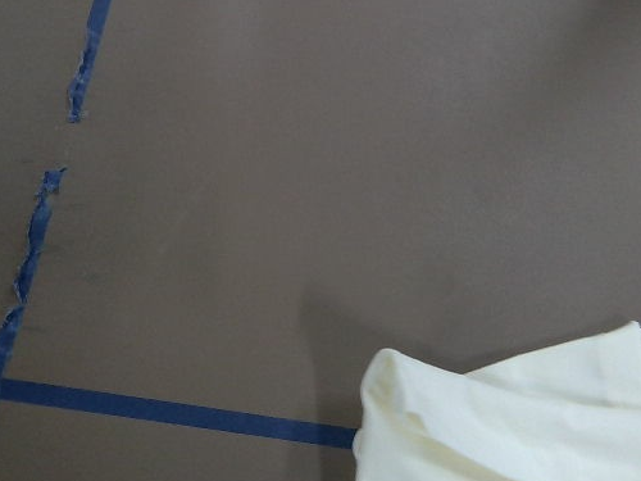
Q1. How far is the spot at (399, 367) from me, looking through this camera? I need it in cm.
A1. 31.7

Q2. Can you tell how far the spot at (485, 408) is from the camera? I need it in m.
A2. 0.316

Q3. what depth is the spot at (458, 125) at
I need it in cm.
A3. 36.7

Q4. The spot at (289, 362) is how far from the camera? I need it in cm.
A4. 31.1

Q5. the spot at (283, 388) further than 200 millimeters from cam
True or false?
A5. True

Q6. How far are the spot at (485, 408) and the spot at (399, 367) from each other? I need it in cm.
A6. 4.9

